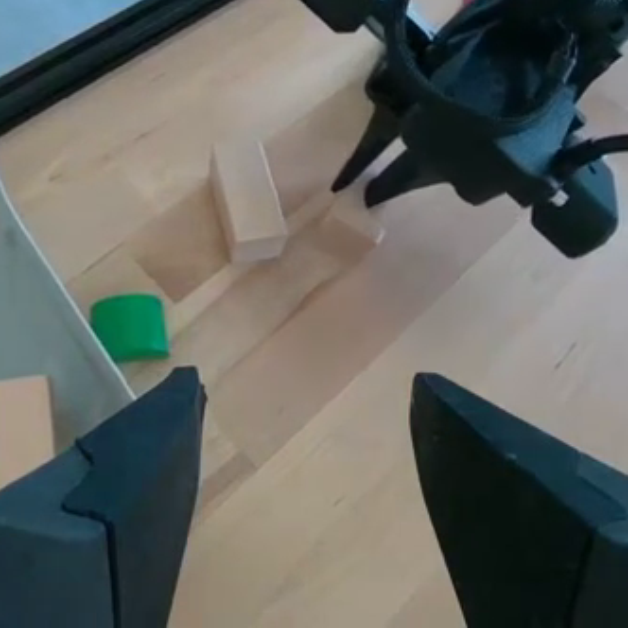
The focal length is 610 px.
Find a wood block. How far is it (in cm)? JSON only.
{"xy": [244, 193], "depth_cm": 33.6}
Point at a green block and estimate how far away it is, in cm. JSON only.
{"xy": [127, 314], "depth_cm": 31.3}
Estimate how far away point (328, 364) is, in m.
0.34
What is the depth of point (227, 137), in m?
0.38
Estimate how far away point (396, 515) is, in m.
0.31
